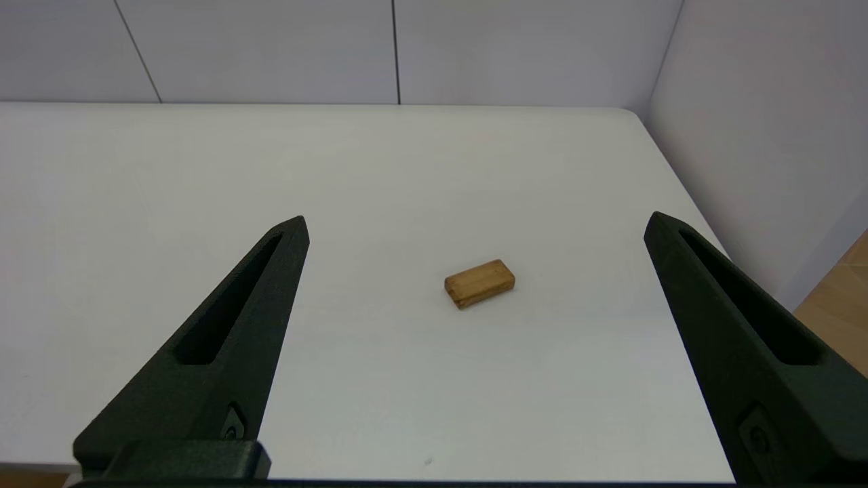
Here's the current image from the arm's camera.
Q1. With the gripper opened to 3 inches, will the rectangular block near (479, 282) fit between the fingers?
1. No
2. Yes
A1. 2. Yes

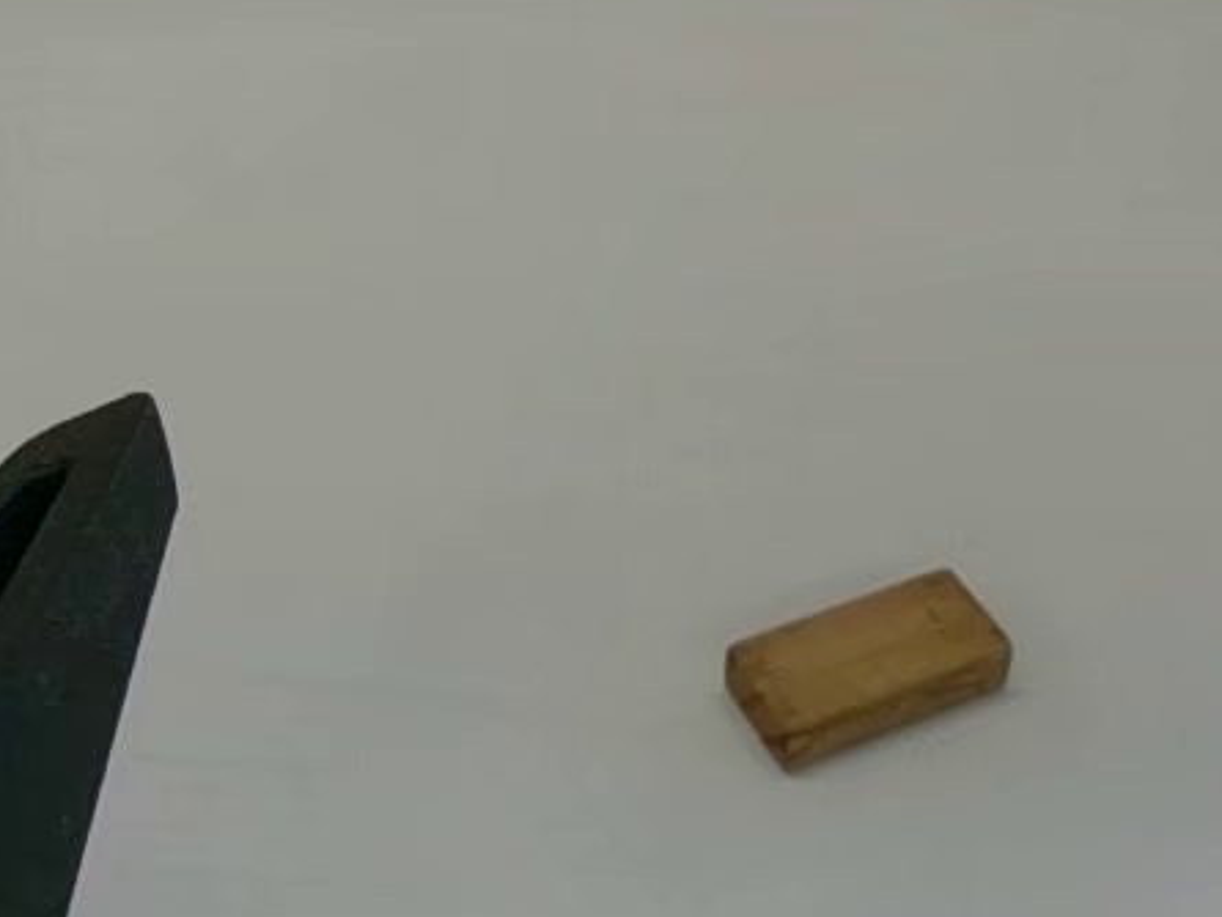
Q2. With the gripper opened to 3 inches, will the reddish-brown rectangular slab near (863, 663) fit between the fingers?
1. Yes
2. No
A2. 1. Yes

